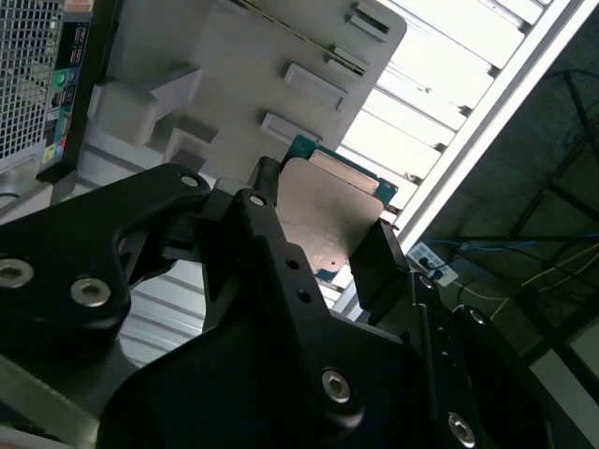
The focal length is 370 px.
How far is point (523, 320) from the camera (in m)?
1.515
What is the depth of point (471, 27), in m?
0.314
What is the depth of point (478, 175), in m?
1.205
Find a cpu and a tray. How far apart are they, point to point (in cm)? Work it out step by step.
Cpu: at (328, 219), depth ≈ 14.7 cm
Tray: at (244, 65), depth ≈ 32.2 cm
Difference in the image plane ≈ 14.8 cm
Depth difference = 32.2 - 14.7 = 17.5 cm
Total distance = √(difference in the image plane² + depth difference²) = √(14.8² + 17.5²) = 22.9 cm
